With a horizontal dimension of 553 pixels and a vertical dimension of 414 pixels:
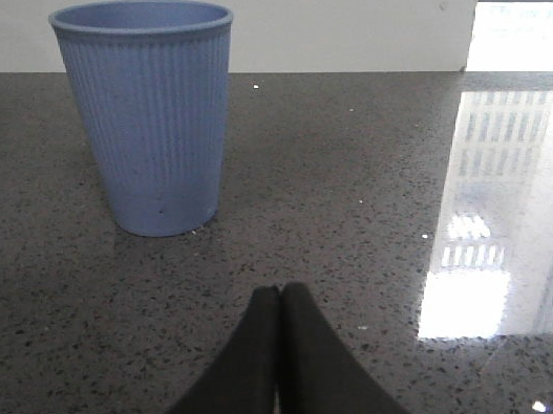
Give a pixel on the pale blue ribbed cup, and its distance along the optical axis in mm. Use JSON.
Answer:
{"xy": [146, 116], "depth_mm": 219}

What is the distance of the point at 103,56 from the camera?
0.207 m

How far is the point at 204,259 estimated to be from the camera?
0.253 meters

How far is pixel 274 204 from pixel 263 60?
0.278 meters

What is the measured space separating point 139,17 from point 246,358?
0.766 ft

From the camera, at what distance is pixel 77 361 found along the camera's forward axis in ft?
0.650

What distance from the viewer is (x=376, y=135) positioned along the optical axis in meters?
0.397

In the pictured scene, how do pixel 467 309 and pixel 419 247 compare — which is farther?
pixel 419 247

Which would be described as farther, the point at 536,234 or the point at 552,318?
the point at 536,234

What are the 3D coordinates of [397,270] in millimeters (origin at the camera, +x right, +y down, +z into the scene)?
(58, 31, 247)

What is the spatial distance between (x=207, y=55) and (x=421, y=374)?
0.511ft

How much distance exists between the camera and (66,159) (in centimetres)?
35.4

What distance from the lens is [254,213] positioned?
0.292 m

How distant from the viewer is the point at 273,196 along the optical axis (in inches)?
12.20

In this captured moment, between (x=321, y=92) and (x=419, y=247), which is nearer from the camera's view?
(x=419, y=247)

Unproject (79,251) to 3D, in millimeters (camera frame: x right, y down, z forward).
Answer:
(-97, 22, 259)

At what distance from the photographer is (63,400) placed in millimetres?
183

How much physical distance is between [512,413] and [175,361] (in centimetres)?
12.1
